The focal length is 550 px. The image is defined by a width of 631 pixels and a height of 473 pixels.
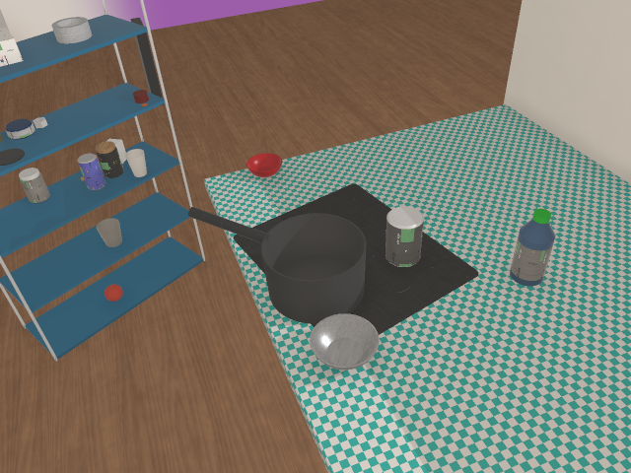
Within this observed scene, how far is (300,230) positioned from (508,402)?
0.509m

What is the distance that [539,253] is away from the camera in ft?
3.378

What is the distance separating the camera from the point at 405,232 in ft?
3.542

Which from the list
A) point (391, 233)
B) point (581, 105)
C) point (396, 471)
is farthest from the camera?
point (581, 105)

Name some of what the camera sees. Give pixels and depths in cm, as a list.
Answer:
- bowl (264, 165): 147.5 cm
- can (403, 236): 108.7 cm
- bottle (532, 249): 102.8 cm

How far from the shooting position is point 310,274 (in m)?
1.137

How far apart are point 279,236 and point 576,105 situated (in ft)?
2.907

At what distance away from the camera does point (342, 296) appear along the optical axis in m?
1.007

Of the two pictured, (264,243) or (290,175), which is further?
(290,175)

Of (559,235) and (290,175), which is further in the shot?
(290,175)

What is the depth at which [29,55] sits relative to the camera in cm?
166.7

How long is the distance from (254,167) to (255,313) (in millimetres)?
896

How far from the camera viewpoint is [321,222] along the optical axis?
112.4cm

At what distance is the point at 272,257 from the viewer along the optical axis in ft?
3.646

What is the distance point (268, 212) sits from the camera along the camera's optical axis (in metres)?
1.320

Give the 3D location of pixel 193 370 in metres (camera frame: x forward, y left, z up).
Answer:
(2.004, 0.446, -0.490)

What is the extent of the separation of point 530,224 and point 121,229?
1.708 m

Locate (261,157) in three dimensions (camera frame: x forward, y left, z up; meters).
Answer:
(1.473, 0.145, 0.214)
